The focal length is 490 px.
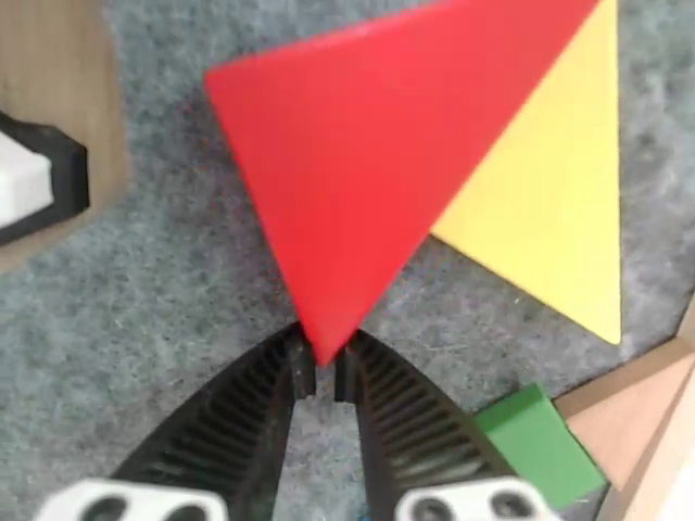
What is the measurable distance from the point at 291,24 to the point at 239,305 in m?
0.066

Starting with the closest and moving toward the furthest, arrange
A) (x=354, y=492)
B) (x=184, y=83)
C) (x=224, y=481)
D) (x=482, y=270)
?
(x=224, y=481) < (x=184, y=83) < (x=482, y=270) < (x=354, y=492)

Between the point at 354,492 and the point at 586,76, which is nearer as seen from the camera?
the point at 586,76

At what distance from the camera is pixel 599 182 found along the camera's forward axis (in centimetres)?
10.9

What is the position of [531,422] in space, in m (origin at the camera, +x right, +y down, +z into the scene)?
(0.050, 0.045, 0.132)

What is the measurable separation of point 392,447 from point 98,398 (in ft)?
0.280

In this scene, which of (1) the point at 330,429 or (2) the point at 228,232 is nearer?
(2) the point at 228,232

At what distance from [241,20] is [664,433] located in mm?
149

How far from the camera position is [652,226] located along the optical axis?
0.127 m

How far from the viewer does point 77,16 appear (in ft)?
0.319

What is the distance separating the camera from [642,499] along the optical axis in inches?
5.66

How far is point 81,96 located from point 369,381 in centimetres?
8.4

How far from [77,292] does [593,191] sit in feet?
0.400

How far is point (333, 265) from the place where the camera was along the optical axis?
0.107 metres

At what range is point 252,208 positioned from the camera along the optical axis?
0.381ft

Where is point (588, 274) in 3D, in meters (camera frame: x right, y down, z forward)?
(0.057, 0.005, 0.116)

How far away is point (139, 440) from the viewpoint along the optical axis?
0.137 metres

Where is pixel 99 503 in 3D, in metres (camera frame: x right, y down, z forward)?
(-0.036, 0.036, 0.072)

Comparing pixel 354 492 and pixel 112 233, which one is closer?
pixel 112 233

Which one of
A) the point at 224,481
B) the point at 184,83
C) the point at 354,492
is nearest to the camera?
the point at 224,481

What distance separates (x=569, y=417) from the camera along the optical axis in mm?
132

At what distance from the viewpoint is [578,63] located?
0.325ft
